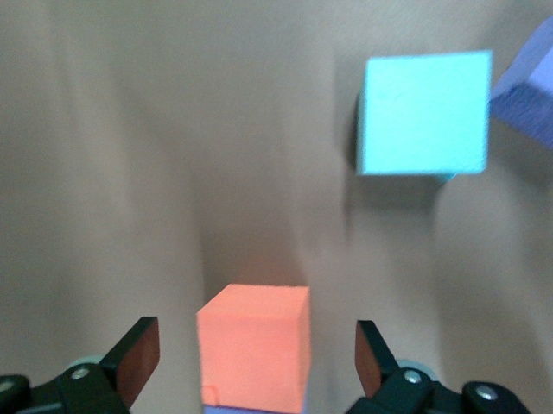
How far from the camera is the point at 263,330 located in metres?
0.20

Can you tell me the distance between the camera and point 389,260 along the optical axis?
0.773 feet

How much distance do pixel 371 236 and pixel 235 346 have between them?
0.382 feet

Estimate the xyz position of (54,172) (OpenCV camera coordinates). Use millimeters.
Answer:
(-187, -31, 276)

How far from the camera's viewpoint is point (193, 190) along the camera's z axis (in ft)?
0.84

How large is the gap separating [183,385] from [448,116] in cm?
27.1

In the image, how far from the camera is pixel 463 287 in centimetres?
22.9

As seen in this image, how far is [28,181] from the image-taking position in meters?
0.28

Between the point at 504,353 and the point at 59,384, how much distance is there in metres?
0.26

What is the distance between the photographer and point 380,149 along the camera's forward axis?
0.572 feet

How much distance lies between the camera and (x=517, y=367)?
0.23 meters

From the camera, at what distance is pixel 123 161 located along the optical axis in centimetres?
26.5

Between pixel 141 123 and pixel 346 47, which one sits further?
pixel 141 123

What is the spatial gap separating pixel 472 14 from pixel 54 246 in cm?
35.9

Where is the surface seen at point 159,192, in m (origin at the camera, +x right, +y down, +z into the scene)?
(-0.094, -0.014, 0.262)

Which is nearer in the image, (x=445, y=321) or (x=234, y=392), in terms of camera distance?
(x=234, y=392)

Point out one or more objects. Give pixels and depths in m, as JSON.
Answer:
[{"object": "orange block", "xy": [255, 344], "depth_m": 0.197}]

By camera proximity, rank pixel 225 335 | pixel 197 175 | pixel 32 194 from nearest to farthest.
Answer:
pixel 225 335 < pixel 197 175 < pixel 32 194
